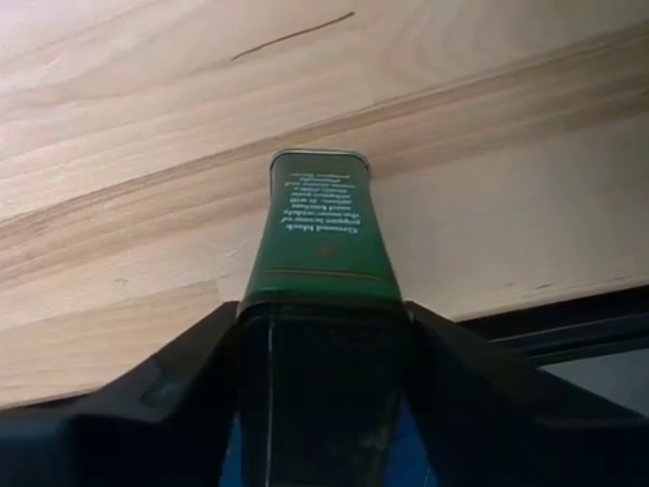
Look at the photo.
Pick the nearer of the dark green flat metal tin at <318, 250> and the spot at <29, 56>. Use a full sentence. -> Of the dark green flat metal tin at <318, 250> and the spot at <29, 56>, nearest the camera position is the dark green flat metal tin at <318, 250>.
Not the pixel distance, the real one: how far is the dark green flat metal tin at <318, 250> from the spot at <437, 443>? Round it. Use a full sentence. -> Taking depth into account, the dark green flat metal tin at <318, 250> and the spot at <437, 443> are 2 inches apart.
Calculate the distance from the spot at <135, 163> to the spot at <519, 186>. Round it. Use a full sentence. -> Measured in 3D, the distance from the spot at <135, 163> to the spot at <519, 186> is 5 inches.
